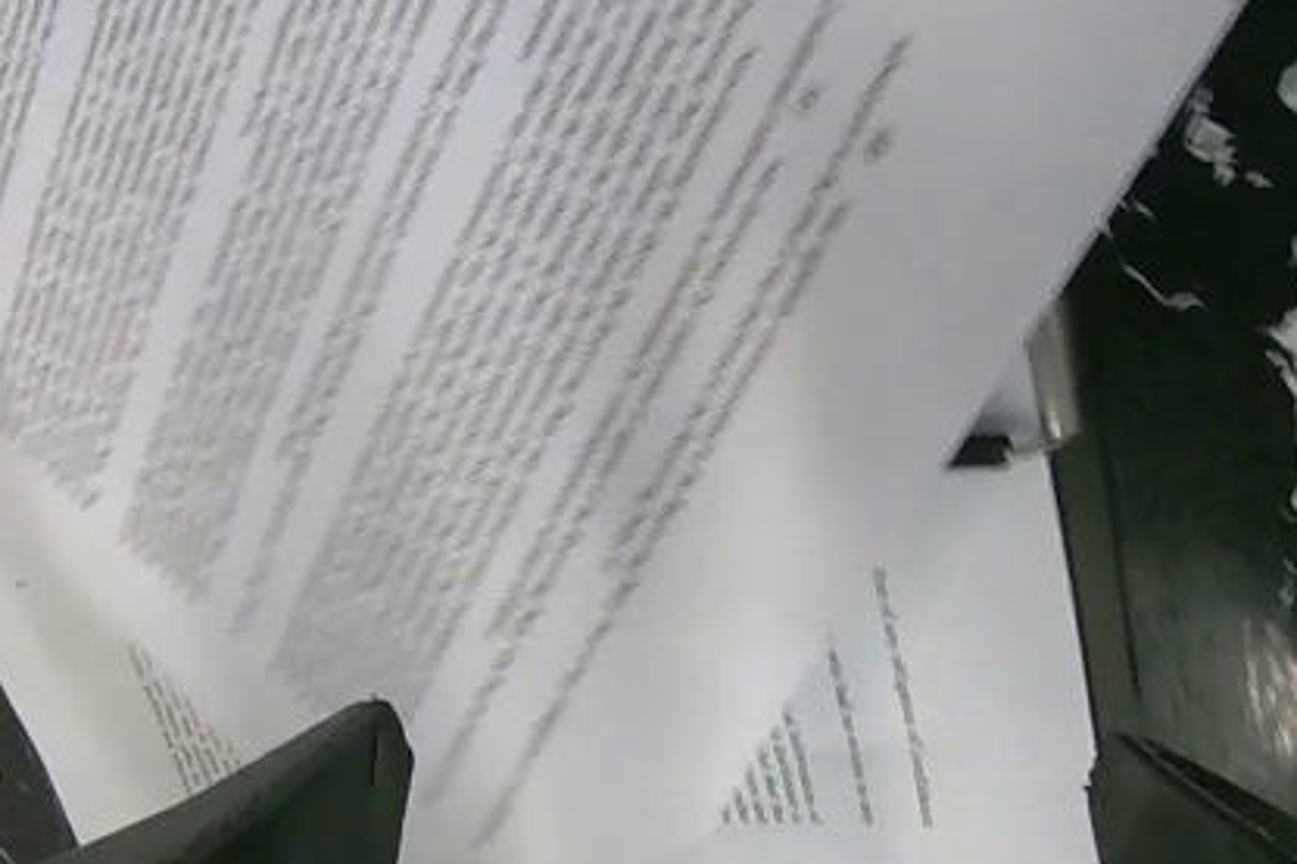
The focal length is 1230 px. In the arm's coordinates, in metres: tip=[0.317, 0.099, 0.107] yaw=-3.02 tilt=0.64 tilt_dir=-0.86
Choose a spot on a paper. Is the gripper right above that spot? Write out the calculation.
Paper: pixel (472, 266)
Where the gripper would land: (931, 544)
Offset right in the image ~ -0.094 m
Offset up in the image ~ 0.049 m
Image right, in the arm's axes = (cos(yaw), sin(yaw)) = (cos(-3.02), sin(-3.02)) = (-0.993, -0.121)
Image up, in the arm's axes = (-sin(yaw), cos(yaw)) = (0.121, -0.993)
Move = offset right * image right + offset up * image up = -0.094 * (-0.993, -0.121) + 0.049 * (0.121, -0.993) = (0.099, -0.037) m
New position = tip + move = (0.317, 0.099) + (0.099, -0.037) = (0.416, 0.062) m
Length of the move = sqrt(0.099**2 + (-0.037)**2) = 0.106 m
Lined up (within 0.02 m)? 0.106 >= 0.02, so no
